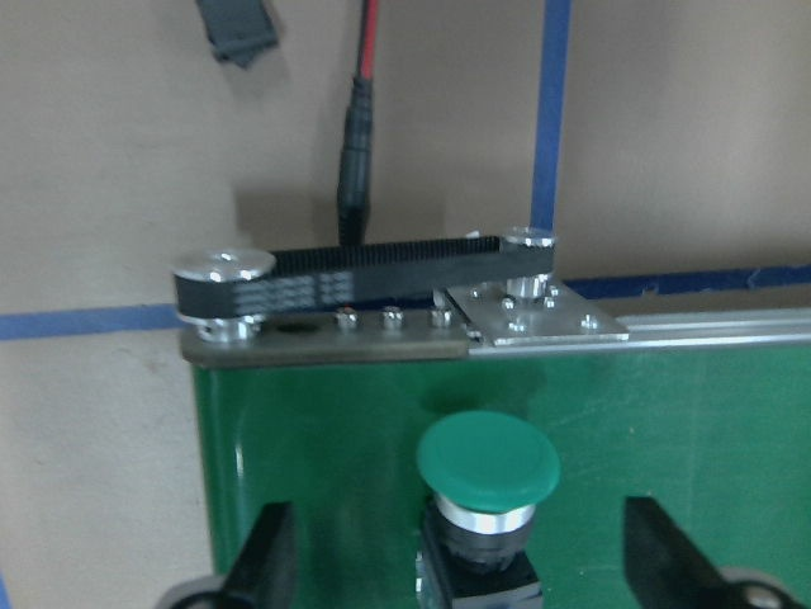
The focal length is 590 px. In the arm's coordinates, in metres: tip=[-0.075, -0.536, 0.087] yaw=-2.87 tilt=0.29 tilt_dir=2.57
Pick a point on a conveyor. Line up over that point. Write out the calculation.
Conveyor: pixel (317, 445)
Where the gripper would land: (454, 517)
Error right in the image ~ -0.035 m
Error up in the image ~ 0.012 m
Image right, in the arm's axes = (cos(yaw), sin(yaw)) = (cos(-2.87), sin(-2.87)) = (-0.963, -0.268)
Image up, in the arm's axes = (-sin(yaw), cos(yaw)) = (0.268, -0.963)
Move = error right * image right + error up * image up = -0.035 * (-0.963, -0.268) + 0.012 * (0.268, -0.963) = (0.037, -0.002) m
Target = tip + move = (-0.075, -0.536) + (0.037, -0.002) = (-0.038, -0.538) m
Length of the move = sqrt(0.037**2 + (-0.002)**2) = 0.037 m
Lined up to begin with (within 0.02 m)? 0.037 >= 0.02, so no
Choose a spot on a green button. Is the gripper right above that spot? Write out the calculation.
Green button: pixel (488, 464)
Where the gripper would land: (454, 517)
Error right in the image ~ 0.010 m
Error up in the image ~ 0.014 m
Image right, in the arm's axes = (cos(yaw), sin(yaw)) = (cos(-2.87), sin(-2.87)) = (-0.963, -0.268)
Image up, in the arm's axes = (-sin(yaw), cos(yaw)) = (0.268, -0.963)
Move = error right * image right + error up * image up = 0.010 * (-0.963, -0.268) + 0.014 * (0.268, -0.963) = (-0.006, -0.016) m
Target = tip + move = (-0.075, -0.536) + (-0.006, -0.016) = (-0.081, -0.552) m
Length of the move = sqrt((-0.006)**2 + (-0.016)**2) = 0.017 m
Lined up (within 0.02 m)? 0.017 < 0.02, so yes
